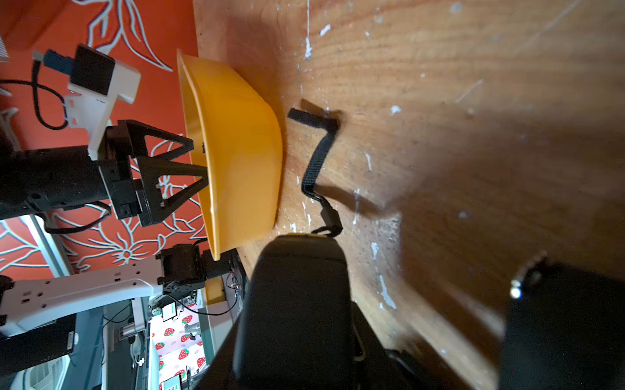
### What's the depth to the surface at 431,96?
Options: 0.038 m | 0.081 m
0.081 m

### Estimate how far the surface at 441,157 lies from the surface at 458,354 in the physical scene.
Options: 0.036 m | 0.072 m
0.072 m

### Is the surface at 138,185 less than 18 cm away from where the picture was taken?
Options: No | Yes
No

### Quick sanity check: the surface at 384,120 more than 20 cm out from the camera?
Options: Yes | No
No

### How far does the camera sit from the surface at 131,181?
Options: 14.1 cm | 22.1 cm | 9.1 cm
22.1 cm

